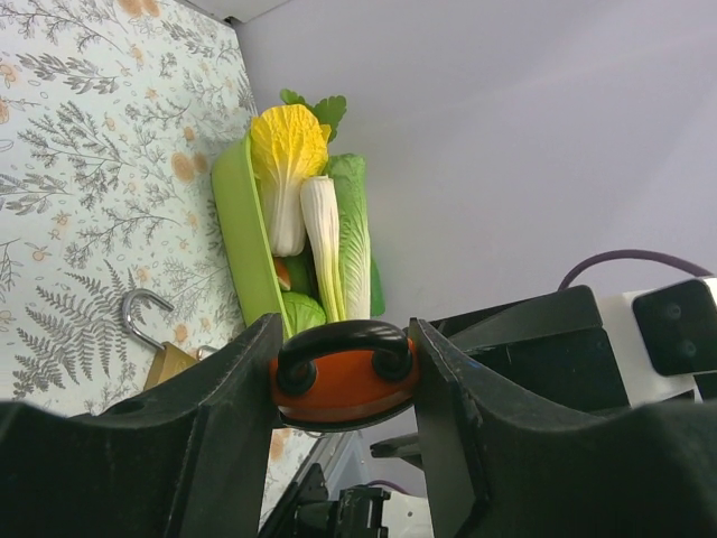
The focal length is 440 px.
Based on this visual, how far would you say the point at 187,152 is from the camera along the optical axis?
56.7cm

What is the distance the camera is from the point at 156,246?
48.7 cm

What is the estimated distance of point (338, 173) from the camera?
0.620 meters

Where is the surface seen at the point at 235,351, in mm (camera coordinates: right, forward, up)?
(-28, 108, -19)

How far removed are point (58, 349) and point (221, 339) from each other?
8.51 inches

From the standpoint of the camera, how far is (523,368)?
215 mm

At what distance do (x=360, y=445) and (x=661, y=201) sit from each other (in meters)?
0.699

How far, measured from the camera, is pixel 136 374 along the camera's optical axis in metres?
0.430

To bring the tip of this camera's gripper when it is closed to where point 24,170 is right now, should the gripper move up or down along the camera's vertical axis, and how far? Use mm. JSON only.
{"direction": "up", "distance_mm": 103}

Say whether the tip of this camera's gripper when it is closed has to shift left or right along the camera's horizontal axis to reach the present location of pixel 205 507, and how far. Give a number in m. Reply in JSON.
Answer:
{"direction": "left", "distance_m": 0.022}

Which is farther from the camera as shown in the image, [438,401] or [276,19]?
[276,19]

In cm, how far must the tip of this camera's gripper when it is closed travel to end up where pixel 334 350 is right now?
2.6

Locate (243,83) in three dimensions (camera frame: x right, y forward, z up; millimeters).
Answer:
(-179, 737, 319)

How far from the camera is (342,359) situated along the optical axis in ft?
0.450

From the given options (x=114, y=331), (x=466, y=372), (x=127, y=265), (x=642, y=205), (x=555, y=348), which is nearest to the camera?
(x=466, y=372)

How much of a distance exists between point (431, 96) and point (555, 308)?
59.6 centimetres

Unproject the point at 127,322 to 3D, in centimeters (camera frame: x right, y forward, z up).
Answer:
(-21.6, 42.4, -4.8)

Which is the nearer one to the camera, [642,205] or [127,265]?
[127,265]

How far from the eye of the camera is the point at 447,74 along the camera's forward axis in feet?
2.320

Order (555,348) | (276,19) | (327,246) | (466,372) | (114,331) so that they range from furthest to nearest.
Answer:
(276,19)
(327,246)
(114,331)
(555,348)
(466,372)

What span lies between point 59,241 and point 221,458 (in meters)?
0.386

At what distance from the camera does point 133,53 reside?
1.666 feet

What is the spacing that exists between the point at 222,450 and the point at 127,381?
396 millimetres

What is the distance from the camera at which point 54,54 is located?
0.409m

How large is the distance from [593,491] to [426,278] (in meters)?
0.764

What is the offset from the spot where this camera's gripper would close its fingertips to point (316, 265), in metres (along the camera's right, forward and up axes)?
(-0.044, 0.455, 0.029)

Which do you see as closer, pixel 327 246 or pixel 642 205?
pixel 327 246
